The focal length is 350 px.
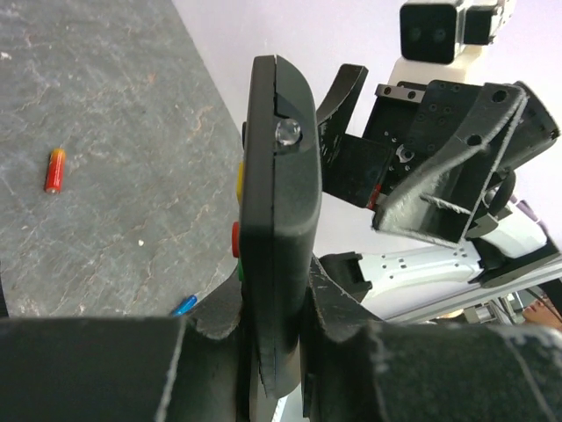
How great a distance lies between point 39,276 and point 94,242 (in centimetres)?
6.0

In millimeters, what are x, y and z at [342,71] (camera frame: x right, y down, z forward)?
(43, -109, 267)

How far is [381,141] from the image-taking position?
0.270 metres

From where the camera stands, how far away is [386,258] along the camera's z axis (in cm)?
52.2

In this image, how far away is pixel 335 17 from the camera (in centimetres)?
72.3

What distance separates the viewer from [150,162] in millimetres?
429

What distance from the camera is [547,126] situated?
0.266m

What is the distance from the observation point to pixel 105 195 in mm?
338

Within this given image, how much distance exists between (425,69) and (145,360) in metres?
0.283

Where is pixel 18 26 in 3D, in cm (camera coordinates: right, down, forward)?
(-25.9, -17.8, 33.0)

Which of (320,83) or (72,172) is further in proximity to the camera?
(320,83)

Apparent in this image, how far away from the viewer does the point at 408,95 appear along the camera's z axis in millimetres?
254

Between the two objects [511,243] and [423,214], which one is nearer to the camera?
[423,214]

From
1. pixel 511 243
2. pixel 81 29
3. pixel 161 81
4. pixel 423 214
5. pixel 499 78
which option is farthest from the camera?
pixel 499 78

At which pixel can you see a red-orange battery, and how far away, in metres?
[54,170], 0.287 metres

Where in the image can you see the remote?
[277, 211]

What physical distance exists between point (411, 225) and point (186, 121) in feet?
1.555

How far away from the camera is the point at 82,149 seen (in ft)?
1.103

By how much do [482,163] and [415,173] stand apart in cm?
5.7
